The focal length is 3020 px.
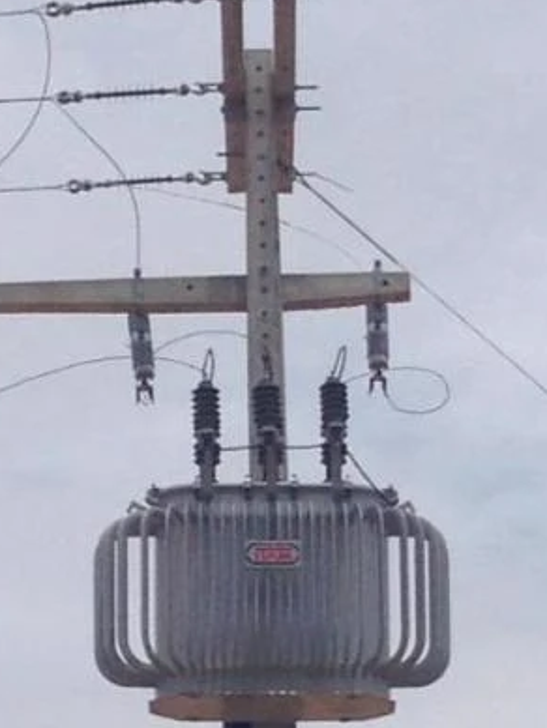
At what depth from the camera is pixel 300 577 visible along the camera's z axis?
21.3m

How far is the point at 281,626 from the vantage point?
21235 millimetres

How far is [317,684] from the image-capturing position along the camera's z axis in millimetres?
21240

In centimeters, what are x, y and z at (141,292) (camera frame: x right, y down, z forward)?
(-102, -55, 2346)

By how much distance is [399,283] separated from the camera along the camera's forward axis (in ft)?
77.3

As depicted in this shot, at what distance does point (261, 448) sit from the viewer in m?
22.1

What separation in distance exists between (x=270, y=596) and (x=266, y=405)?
170cm

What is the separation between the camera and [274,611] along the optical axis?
837 inches

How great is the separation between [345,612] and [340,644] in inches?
9.1

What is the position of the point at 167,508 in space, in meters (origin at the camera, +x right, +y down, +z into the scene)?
(-0.76, 1.03, 21.63)

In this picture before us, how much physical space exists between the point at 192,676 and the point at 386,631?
1.45 m

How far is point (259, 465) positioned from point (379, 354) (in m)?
1.85

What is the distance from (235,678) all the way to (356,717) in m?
1.22

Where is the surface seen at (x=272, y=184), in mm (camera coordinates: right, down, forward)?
(-8, -1411, 23759)

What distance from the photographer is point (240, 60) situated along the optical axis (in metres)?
24.0

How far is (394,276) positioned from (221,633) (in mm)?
3723

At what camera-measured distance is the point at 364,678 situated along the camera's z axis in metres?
21.4

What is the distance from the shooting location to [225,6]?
23878 mm
